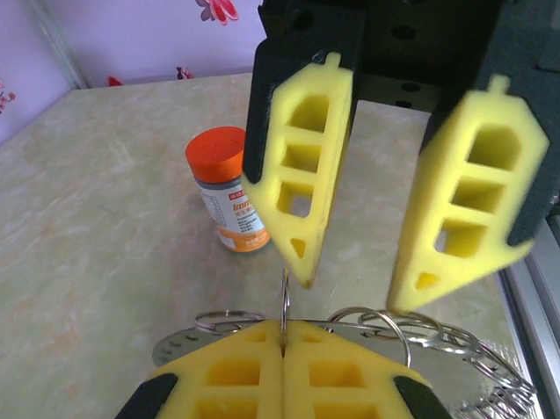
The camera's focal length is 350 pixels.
(1) Distance from camera to the spot at (141, 341): does it exceed 10 cm? Return a boolean.
Solution: True
(2) how far away is the spot at (460, 39) from the camera in this shot
(in centimetres) Tell me briefly.
Solution: Estimated at 9.4 cm.
(3) How far into the scene is the spot at (427, 211), counting from the camera? (in centimetres) Tell me briefly.
Solution: 8.8 cm or so.
(4) What's the range from the camera to the spot at (199, 205)? (in centimetres) Answer in a sentence.
Solution: The depth is 38.8 cm.
(5) Which object, the spot at (26, 267) or the spot at (485, 172), has more distance to the camera? Answer in a sentence.
Solution: It would be the spot at (26, 267).
